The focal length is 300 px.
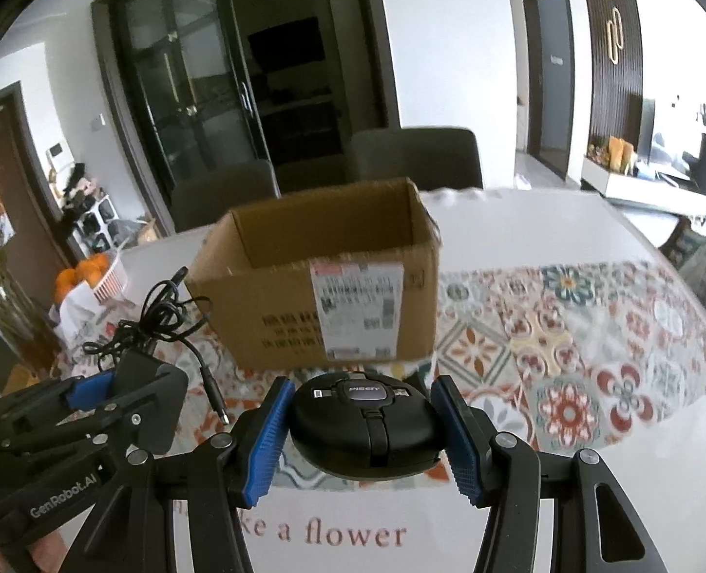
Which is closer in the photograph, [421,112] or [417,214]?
[417,214]

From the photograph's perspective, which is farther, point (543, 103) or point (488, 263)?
point (543, 103)

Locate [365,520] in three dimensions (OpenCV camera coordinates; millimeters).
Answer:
(9, 204, 204)

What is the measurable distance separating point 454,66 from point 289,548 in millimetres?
1604

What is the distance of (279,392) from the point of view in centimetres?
10.1

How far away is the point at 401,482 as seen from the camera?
0.23 meters

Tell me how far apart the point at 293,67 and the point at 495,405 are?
130.36 inches

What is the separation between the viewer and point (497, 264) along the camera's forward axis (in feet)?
1.41

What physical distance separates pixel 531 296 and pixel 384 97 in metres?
1.24

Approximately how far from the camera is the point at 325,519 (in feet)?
0.68

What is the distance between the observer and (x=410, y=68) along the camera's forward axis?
1.08m

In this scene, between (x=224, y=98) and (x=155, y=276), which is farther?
(x=224, y=98)

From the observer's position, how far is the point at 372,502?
21.7 centimetres

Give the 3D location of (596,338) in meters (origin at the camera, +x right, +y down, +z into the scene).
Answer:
(0.315, 0.062, 0.291)

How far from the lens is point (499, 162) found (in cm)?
136.0

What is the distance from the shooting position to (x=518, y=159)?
9.244 feet

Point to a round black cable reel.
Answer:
(363, 425)

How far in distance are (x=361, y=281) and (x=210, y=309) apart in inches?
6.05
